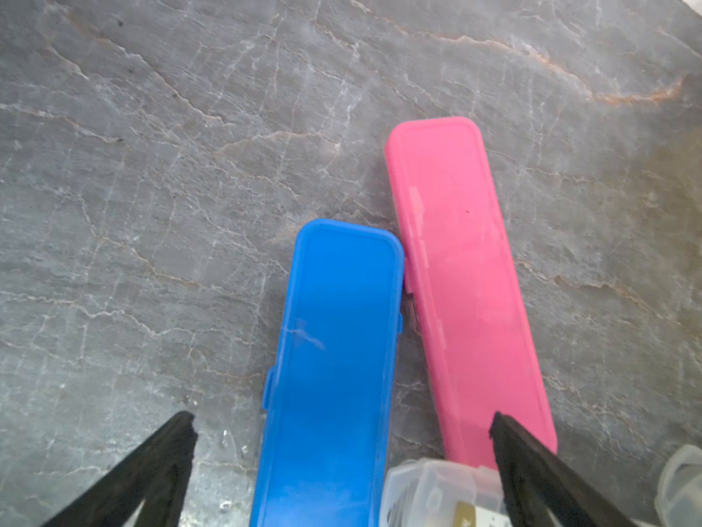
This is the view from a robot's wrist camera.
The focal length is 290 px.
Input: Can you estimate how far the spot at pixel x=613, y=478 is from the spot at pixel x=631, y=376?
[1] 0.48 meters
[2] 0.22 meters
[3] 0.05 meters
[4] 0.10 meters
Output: 3
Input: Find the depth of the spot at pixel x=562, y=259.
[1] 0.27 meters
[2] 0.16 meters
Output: 2
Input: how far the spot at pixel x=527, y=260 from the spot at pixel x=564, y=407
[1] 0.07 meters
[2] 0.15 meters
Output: 1
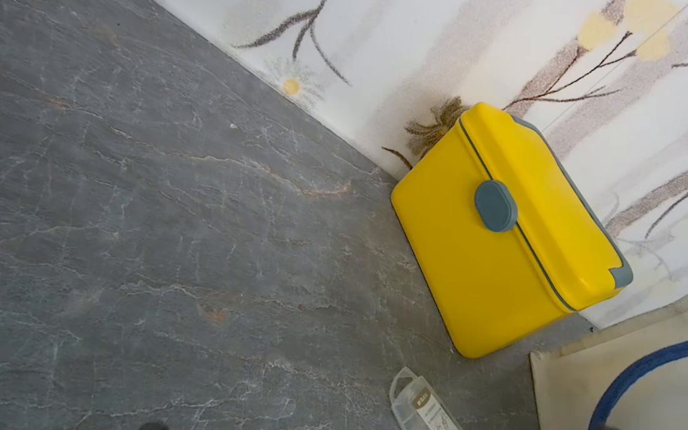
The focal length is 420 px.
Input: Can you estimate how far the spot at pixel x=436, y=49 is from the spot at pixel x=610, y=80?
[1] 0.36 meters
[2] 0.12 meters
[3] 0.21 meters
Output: 3
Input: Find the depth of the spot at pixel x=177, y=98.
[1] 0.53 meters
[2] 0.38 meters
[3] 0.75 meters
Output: 2
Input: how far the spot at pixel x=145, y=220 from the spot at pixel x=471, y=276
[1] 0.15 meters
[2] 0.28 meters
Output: 2
